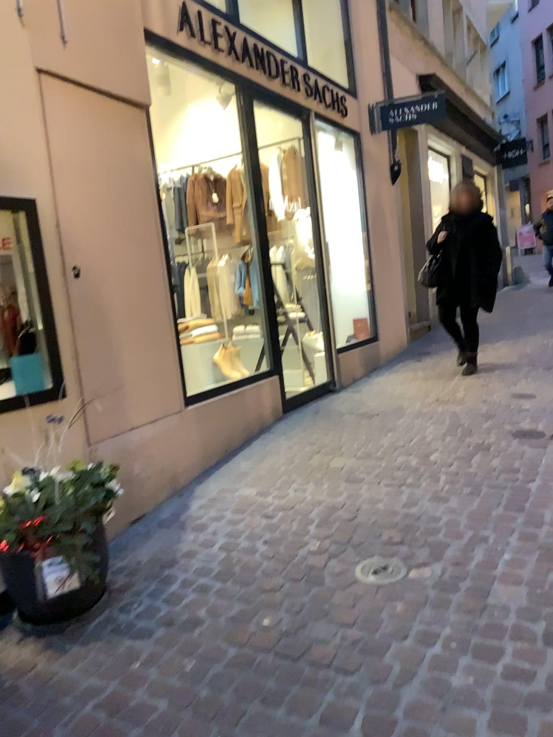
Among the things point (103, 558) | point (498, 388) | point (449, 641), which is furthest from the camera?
point (498, 388)

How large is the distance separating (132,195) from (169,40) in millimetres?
1143

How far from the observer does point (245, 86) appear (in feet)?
14.7

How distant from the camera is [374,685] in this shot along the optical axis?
1811 millimetres

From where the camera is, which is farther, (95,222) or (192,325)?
(192,325)

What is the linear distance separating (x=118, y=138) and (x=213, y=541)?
6.97ft

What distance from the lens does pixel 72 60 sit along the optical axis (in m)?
2.91

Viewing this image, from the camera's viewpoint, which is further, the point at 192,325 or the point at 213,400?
the point at 192,325

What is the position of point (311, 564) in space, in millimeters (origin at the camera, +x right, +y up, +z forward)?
(150, -853, 2545)

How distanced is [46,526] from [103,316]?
46.3 inches

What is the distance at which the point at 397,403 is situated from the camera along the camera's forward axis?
478 cm

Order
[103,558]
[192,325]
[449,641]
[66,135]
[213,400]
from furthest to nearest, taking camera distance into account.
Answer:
[192,325] → [213,400] → [66,135] → [103,558] → [449,641]

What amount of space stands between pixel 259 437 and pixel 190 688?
2.39 meters

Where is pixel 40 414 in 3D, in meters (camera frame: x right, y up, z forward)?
(-0.94, -0.22, 2.44)

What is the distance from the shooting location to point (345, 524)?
2.87m

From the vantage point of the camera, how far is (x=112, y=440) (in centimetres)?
310

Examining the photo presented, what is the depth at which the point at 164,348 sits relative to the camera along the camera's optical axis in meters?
3.47

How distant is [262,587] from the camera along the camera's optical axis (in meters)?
2.42

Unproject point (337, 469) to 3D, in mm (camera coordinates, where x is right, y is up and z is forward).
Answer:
(360, -634, 3545)

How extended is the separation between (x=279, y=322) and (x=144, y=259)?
5.31 feet

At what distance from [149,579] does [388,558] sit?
1.01m

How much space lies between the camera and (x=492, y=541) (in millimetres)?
2531

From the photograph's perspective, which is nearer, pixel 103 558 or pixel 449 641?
pixel 449 641
